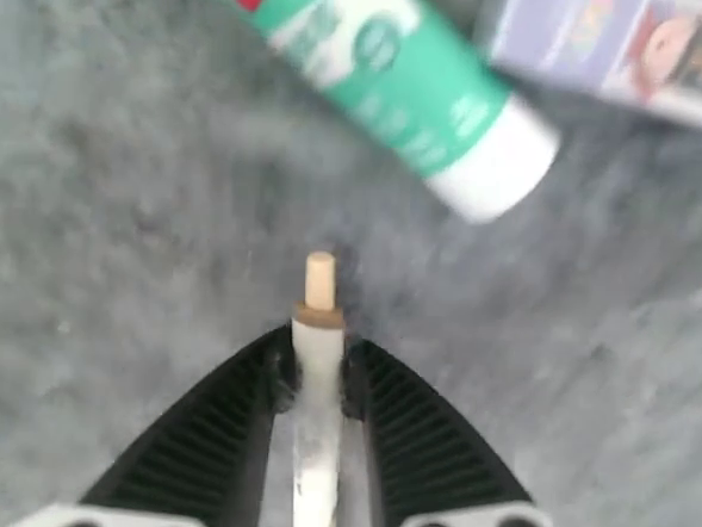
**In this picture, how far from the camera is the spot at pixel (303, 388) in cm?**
11.9 cm from the camera.

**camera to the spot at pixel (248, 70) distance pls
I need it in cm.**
9.5 cm.

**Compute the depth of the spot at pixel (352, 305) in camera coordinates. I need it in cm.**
11.8 cm.

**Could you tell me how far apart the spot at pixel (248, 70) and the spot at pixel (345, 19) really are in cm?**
Roughly 2.6 cm.

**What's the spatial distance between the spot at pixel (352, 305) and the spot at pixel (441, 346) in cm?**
About 2.3 cm.

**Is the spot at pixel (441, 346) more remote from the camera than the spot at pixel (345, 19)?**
yes

